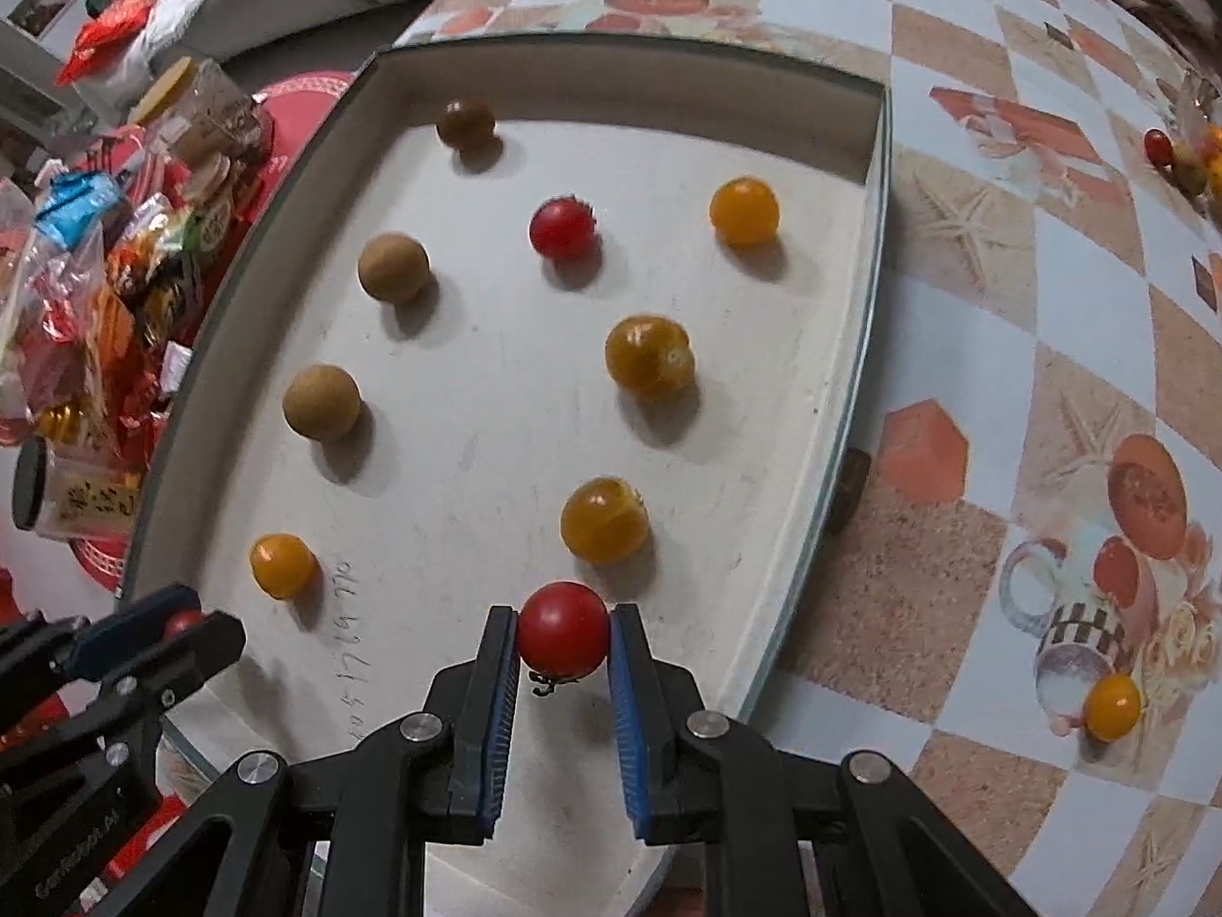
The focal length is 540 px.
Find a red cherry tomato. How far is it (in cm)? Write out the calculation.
Pixel: (565, 627)
Opposite edges: (539, 589), (587, 673)
Apparent size = sqrt((587 - 539)^2 + (673 - 589)^2) = 97 px
Actual size ≈ 2.2 cm
Distance from the camera = focal length * actual size / apparent size = 540 * 2.2 / 97 = 12.2 cm
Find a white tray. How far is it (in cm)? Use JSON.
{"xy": [429, 520], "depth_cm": 16.0}
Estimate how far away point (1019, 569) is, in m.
0.115
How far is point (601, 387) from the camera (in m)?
0.154
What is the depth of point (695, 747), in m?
0.075
